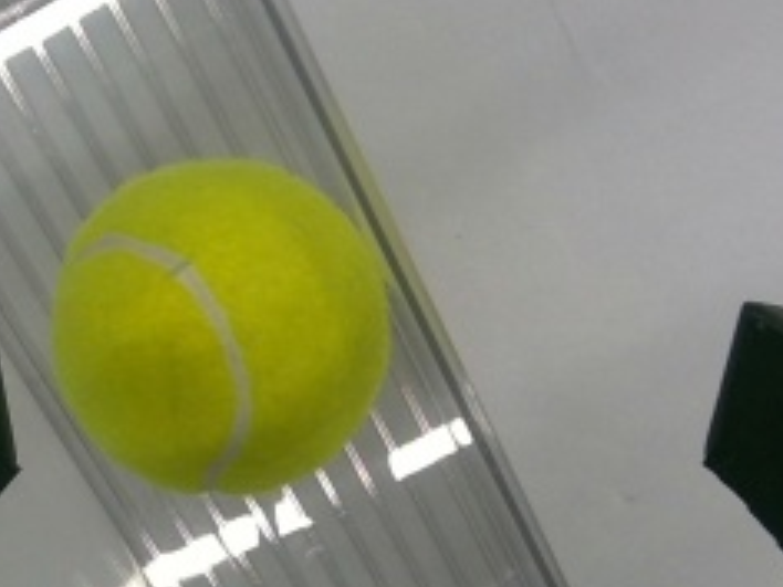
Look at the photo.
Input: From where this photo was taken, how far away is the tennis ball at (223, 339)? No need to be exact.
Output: Looks like 12 cm.
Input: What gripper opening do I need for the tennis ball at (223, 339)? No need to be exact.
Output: Probably around 6 cm.
